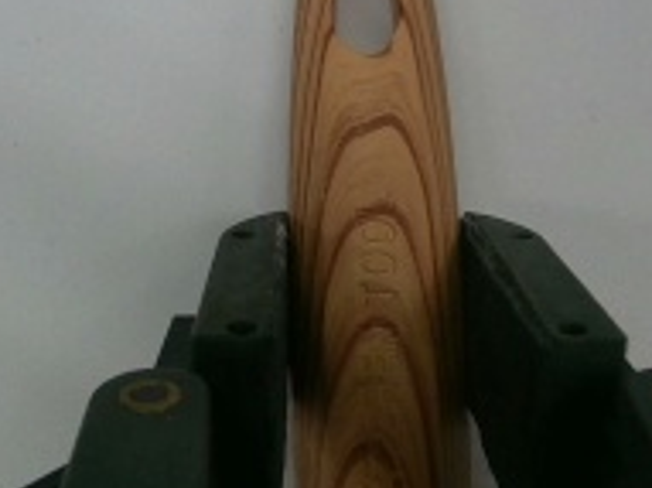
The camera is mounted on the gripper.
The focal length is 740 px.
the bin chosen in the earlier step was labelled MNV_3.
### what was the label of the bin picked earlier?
The bin was labelled MNV_3.

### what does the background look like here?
It's a plain, pale grey or whitish surface.

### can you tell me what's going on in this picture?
A dark two-fingered gripper is positioned around a wooden-looking handle with a hole near the top, against a plain pale background.

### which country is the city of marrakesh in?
morocco

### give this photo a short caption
gripper closing on a wood-grain handle

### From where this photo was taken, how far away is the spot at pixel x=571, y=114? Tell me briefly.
That's 0.113 m.

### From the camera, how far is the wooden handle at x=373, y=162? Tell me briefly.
That's 0.089 m.

